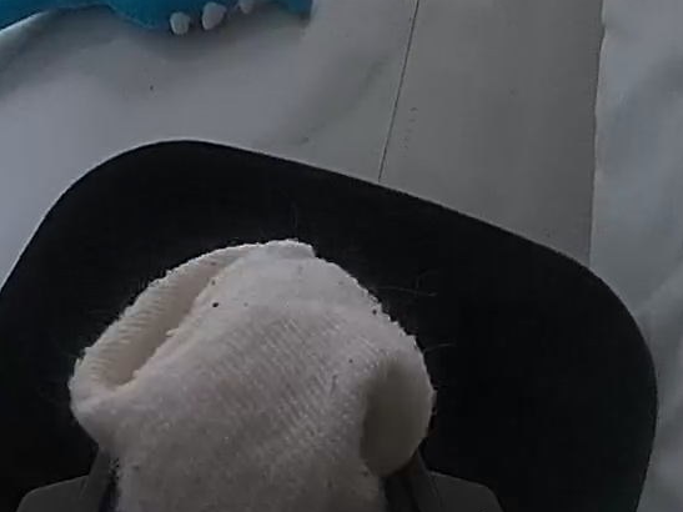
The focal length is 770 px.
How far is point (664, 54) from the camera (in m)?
0.236
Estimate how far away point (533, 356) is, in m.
0.232
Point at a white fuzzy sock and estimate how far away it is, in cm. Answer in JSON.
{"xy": [255, 401], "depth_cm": 8.6}
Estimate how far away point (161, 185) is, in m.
0.275
